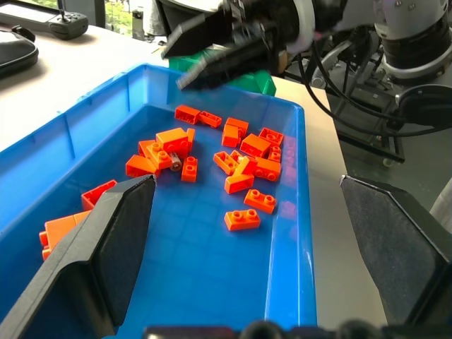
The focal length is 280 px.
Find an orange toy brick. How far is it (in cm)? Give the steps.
Pixel: (237, 220)
Opposite edges: (225, 221), (259, 217)
Apparent span = sqrt((259 - 225)^2 + (221 - 217)^2) = 34 px
Physical span: about 3.2 cm
Distance from the camera = focal length * physical span / apparent span = 280 * 3.2 / 34 = 26.4 cm
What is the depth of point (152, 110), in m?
0.397
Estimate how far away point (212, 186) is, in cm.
29.7
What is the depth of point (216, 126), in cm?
38.7
